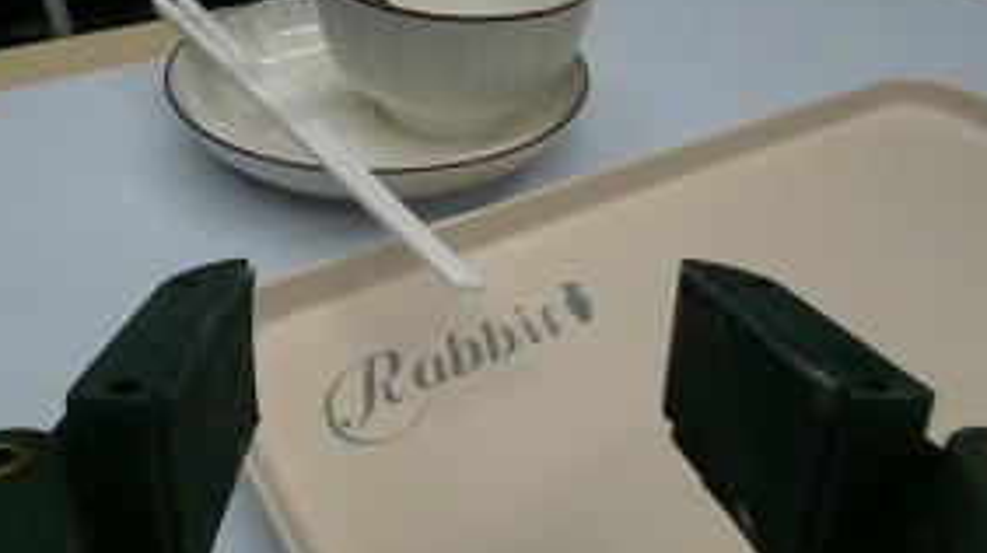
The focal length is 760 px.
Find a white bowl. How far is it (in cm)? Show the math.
Pixel: (456, 54)
Edges: (323, 14), (580, 43)
Size in pixels = √((580 − 323)² + (43 − 14)²) = 259 px
Physical size ≈ 10.0 cm
Depth = focal length × physical size ÷ size in pixels = 760 × 10.0 ÷ 259 = 29.3 cm
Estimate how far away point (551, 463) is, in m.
0.212
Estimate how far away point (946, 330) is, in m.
0.258
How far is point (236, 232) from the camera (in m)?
0.290
